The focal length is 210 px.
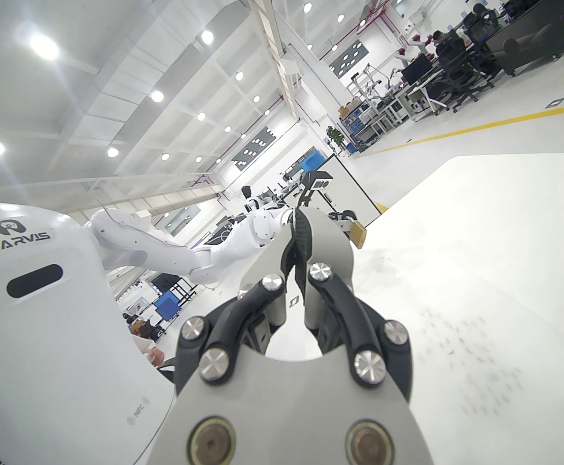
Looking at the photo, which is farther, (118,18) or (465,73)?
(465,73)

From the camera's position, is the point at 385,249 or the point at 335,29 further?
the point at 335,29

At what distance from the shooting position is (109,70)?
7.961 ft

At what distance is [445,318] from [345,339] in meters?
0.290

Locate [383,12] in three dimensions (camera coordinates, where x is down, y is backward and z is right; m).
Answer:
(-5.758, -5.491, 2.772)

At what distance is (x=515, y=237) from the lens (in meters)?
0.276

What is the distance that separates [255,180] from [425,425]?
5820 millimetres

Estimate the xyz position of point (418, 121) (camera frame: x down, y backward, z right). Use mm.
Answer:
(-2005, -4230, 2757)

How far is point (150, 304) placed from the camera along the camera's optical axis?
4.188 m

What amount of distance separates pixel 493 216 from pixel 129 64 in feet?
12.564

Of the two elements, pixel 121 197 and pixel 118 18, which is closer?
pixel 118 18

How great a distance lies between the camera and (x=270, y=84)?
226.55 inches

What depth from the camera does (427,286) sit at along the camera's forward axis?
0.326 metres

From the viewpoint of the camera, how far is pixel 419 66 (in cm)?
340.5

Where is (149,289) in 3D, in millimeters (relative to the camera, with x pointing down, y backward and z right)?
(1490, -4367, -2886)

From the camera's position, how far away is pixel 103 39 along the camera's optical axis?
2096 millimetres

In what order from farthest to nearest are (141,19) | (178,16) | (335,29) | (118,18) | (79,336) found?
(335,29)
(178,16)
(141,19)
(118,18)
(79,336)

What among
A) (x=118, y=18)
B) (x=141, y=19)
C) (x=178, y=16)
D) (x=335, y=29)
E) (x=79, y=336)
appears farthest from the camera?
(x=335, y=29)

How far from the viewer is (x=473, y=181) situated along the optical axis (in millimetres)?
451

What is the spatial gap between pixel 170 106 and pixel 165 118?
267mm

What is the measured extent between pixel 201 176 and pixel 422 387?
6.589 metres

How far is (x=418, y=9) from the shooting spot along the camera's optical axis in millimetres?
4696

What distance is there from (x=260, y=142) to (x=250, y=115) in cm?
90.3
